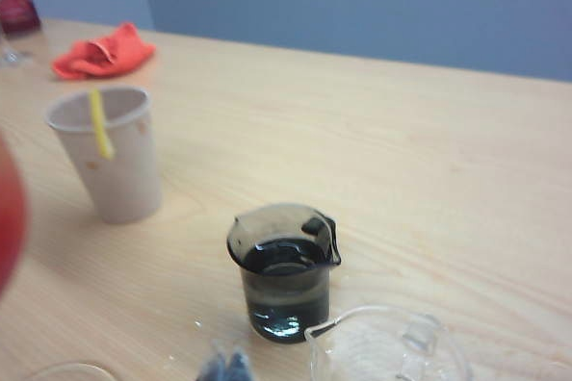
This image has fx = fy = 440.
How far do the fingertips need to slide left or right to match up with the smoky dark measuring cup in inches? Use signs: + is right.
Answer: 0.5
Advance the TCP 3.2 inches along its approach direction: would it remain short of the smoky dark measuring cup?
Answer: yes
